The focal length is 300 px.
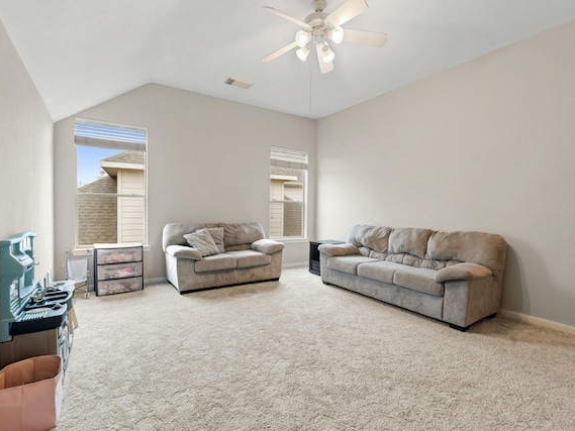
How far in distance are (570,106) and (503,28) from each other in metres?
1.02

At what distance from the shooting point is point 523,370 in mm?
2284

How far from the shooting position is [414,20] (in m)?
2.96

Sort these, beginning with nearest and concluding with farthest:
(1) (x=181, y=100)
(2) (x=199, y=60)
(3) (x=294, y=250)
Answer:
(2) (x=199, y=60) → (1) (x=181, y=100) → (3) (x=294, y=250)

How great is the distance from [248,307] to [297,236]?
294 cm

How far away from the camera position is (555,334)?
2977mm

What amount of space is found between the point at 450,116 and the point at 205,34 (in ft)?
10.5

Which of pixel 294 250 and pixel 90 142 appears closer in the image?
pixel 90 142

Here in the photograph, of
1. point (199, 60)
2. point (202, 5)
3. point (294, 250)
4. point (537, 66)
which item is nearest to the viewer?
point (202, 5)

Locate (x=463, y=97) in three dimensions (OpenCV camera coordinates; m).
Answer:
(2.24, -1.51, 3.86)

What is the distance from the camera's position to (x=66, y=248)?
4124 millimetres

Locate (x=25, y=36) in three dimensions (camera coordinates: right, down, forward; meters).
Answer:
(-1.80, -1.23, 2.08)

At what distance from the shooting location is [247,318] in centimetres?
327

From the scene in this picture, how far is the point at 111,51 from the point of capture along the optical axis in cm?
289

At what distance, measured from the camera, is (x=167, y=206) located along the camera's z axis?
4806 mm

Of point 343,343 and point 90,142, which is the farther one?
point 90,142

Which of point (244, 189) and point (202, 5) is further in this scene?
point (244, 189)

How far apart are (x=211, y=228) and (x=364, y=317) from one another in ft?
8.95

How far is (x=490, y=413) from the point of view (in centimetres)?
180

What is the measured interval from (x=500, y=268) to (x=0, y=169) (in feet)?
14.5

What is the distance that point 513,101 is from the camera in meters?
3.40

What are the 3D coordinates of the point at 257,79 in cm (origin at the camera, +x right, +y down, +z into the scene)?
(-44, -198, 441)

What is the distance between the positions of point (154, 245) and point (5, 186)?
284cm
